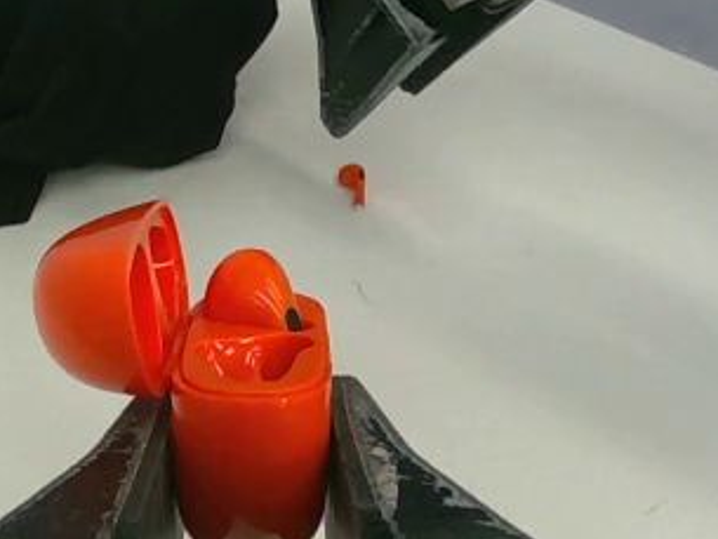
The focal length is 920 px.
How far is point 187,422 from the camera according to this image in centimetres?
11.1

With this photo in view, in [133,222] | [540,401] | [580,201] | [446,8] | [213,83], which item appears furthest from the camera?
[580,201]

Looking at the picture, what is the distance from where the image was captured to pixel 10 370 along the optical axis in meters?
0.425

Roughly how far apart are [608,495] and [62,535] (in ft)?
1.241

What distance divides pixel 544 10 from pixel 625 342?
1.124 ft

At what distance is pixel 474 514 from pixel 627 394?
0.399 meters

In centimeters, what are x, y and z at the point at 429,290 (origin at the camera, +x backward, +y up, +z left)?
(-50.2, -1.2, -3.7)

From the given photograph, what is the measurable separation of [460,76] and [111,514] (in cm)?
59.5

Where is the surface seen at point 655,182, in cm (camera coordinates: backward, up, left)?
(-59.5, 5.4, -18.4)

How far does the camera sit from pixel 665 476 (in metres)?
0.438

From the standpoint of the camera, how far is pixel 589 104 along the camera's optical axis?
25.51 inches

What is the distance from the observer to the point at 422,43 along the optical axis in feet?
1.154

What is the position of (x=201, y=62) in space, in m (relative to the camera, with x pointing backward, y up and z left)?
(-0.517, 0.118, 0.090)

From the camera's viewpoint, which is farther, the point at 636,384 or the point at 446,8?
the point at 636,384

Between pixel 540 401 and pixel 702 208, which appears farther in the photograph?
pixel 702 208

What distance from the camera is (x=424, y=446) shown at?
430 mm

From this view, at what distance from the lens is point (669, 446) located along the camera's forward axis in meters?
0.451

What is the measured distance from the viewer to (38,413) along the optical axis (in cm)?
41.2

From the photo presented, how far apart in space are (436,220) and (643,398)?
0.153m

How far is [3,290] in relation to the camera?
0.460 m

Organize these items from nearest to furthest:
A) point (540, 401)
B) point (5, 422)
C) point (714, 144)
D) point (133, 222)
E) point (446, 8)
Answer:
point (133, 222) → point (446, 8) → point (5, 422) → point (540, 401) → point (714, 144)

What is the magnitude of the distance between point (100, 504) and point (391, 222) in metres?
0.452
